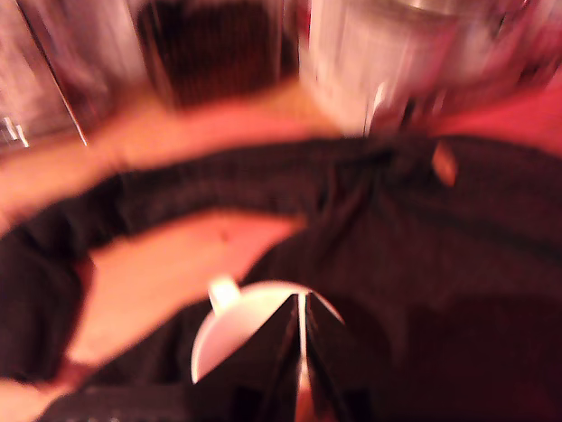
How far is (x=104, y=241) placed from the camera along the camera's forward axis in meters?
0.335

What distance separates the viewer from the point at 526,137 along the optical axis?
1.440 feet

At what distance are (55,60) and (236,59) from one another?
0.556 ft

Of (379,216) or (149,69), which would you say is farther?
(149,69)

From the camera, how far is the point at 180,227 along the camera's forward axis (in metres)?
0.357

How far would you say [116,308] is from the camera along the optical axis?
0.309 m

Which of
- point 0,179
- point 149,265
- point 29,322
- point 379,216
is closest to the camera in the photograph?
point 29,322

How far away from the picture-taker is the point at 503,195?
361 millimetres

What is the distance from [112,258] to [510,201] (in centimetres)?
34.3

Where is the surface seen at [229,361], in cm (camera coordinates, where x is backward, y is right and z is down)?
(-8.6, -1.1, 3.2)

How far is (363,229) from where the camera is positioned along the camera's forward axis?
35.1 cm

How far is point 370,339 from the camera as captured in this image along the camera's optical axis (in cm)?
29.1

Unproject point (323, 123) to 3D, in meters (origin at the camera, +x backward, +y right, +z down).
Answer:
(-0.445, 0.047, -0.096)

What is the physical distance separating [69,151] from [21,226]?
13.1cm

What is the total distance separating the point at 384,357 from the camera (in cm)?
28.3

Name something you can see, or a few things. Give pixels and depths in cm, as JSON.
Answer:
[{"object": "orange capsule", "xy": [443, 161], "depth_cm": 34.9}]

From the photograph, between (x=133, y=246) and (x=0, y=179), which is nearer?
(x=133, y=246)

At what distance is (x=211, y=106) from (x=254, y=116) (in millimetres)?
50
